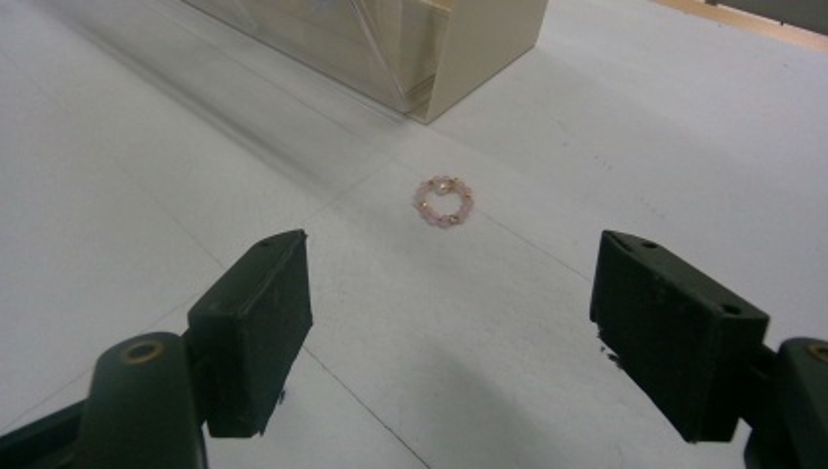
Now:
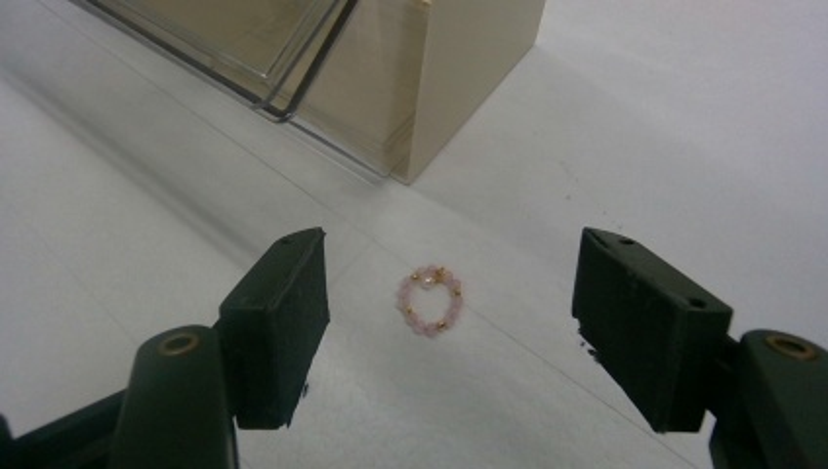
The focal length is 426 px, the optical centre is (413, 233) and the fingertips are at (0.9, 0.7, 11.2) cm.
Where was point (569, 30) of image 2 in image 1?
[564, 40]
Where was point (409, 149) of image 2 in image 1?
[428, 99]
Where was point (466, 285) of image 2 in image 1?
[476, 193]
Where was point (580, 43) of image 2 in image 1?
[573, 49]
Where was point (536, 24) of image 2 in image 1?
[536, 31]
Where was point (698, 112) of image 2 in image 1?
[674, 101]
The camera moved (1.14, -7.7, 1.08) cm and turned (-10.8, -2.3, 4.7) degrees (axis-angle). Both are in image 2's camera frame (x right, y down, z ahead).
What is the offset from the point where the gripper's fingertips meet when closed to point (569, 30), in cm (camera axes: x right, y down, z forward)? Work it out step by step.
Match in image 1: (564, 40)
Lens distortion: small
Without the rotation = (564, 40) rotated by (10.8, 2.3, -4.7) degrees = (581, -86)
Shift in y = -86 - 30 = -116 px
Pixels from centre = -86 - 233 = -319 px
Depth = (focal length * move down - pixels from centre * move ahead) / shift = (426 * (-7.7) - (-319) * 1.08) / (-116) = (-3280.2 - (-344.52)) / (-116) = -2935.68 / (-116) = 25.3 cm
Right of the camera = (x - centre x) * depth / focal length = (569 - 413) * 25.3 / 426 = 9.3 cm
Down from the camera = (y - centre y) * depth / focal length = (30 - 233) * 25.3 / 426 = -12.1 cm
From the fingertips = (right, down, depth) - fingertips = (9.3, -12.1, 25.3) - (0.9, 0.7, 11.2) = (8.4, -12.8, 14.1) cm
If I closed now, would that point be between the fingertips? no
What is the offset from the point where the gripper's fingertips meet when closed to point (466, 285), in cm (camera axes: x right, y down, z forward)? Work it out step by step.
Match in image 1: (476, 193)
Lens distortion: small
Without the rotation = (476, 193) rotated by (10.8, 2.3, -4.7) degrees = (489, 103)
Shift in y = 103 - 285 = -182 px
Pixels from centre = 103 - 233 = -130 px
Depth = (focal length * move down - pixels from centre * move ahead) / shift = (426 * (-7.7) - (-130) * 1.08) / (-182) = (-3280.2 - (-140.4)) / (-182) = -3139.8 / (-182) = 17.3 cm
Right of the camera = (x - centre x) * depth / focal length = (466 - 413) * 17.3 / 426 = 2.2 cm
Down from the camera = (y - centre y) * depth / focal length = (285 - 233) * 17.3 / 426 = 2.1 cm
From the fingertips = (right, down, depth) - fingertips = (2.2, 2.1, 17.3) - (0.9, 0.7, 11.2) = (1.3, 1.4, 6.1) cm
If I closed now, would that point be between the fingertips? no
